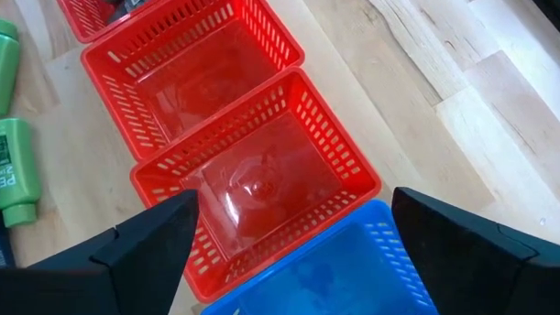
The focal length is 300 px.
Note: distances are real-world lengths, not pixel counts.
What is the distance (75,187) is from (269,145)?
0.190 meters

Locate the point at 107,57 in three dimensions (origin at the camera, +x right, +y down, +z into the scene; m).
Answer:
(-0.147, -0.086, 0.250)

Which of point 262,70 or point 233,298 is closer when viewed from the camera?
point 233,298

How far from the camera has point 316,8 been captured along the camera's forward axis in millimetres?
300

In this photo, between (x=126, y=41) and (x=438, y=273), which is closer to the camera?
(x=438, y=273)

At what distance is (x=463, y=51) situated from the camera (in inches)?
11.22

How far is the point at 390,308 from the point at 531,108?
22.0 centimetres

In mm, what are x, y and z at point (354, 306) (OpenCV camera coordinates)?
(63, 126, 253)

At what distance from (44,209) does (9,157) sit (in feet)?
0.183

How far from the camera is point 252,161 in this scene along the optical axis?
0.275 metres

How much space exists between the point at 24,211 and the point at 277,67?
263mm

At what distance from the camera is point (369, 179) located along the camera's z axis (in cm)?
21.9

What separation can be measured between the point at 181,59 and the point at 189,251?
24.4 centimetres

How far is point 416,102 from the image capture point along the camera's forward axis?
0.280 metres

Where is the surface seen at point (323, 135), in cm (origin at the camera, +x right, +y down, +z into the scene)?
(3.6, -1.8, 24.8)

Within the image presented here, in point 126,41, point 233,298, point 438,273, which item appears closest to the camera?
point 438,273

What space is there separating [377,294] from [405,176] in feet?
0.344

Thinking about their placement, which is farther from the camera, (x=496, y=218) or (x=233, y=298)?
(x=496, y=218)

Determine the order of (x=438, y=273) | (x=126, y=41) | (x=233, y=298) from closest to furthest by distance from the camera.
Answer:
(x=438, y=273) < (x=233, y=298) < (x=126, y=41)

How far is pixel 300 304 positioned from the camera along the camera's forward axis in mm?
255

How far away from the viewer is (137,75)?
285mm

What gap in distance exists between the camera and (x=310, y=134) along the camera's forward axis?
0.271 meters

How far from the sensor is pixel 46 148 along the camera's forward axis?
0.946ft
